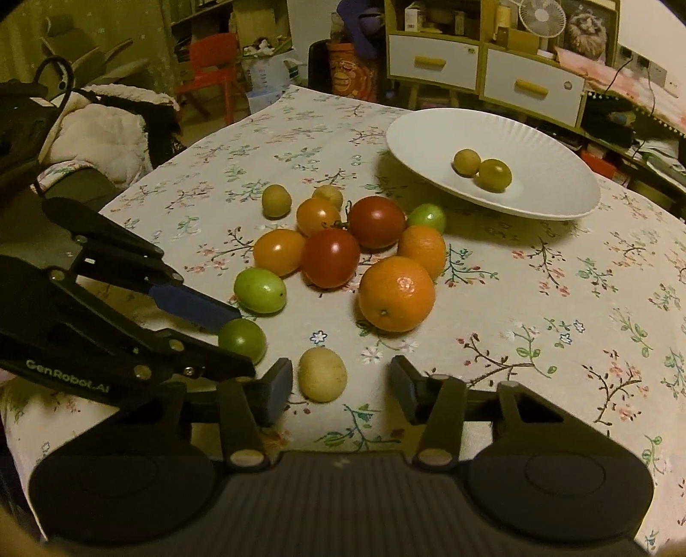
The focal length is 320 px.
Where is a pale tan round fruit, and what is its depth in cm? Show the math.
Pixel: (277, 200)
Opposite edges: (261, 201), (291, 201)
Apparent size = 291 - 261 = 30 px
Actual size: about 2.5 cm
Depth = focal length * actual size / apparent size = 320 * 2.5 / 30 = 26.7 cm
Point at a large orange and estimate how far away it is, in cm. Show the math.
Pixel: (396, 294)
Opposite edges: (368, 321), (423, 266)
Apparent size = sqrt((423 - 368)^2 + (321 - 266)^2) = 78 px
Actual size: about 4.2 cm
Depth = focal length * actual size / apparent size = 320 * 4.2 / 78 = 17.2 cm
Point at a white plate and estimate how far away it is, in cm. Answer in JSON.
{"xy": [553, 184], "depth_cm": 24.6}
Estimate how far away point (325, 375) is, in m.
0.150
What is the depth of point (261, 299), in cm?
18.5
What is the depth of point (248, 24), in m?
1.256
